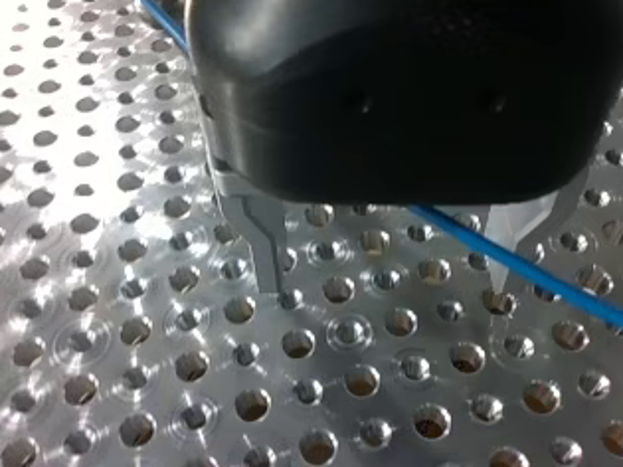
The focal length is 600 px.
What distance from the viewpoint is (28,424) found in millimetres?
155

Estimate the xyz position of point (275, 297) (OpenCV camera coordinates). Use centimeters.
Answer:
(-1.0, 1.8, 17.1)

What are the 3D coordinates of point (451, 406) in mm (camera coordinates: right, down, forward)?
(35, 44, 148)

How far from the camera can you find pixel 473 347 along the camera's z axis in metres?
0.158

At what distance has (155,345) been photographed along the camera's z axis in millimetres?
165

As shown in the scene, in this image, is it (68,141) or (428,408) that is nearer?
(428,408)

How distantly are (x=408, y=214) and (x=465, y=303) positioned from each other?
0.035m

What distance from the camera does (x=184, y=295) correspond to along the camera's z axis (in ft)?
0.571

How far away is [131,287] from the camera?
0.178m

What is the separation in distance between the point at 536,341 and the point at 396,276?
0.042 metres

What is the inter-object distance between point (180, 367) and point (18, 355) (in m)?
0.044

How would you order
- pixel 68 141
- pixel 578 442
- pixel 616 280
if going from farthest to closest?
pixel 68 141
pixel 616 280
pixel 578 442

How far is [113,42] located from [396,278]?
0.157 m

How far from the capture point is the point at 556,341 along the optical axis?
159 mm

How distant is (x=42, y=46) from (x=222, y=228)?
0.125 m

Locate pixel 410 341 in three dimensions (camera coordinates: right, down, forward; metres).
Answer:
(0.027, 0.029, 0.160)

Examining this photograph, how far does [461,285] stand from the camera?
16.9 cm

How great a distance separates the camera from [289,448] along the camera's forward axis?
0.146m

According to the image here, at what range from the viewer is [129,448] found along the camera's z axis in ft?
0.490

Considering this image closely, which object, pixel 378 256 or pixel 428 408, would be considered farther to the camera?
pixel 378 256

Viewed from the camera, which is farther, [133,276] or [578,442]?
[133,276]

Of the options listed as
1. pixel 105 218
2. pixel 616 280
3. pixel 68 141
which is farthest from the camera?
pixel 68 141

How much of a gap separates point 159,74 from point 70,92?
0.109ft
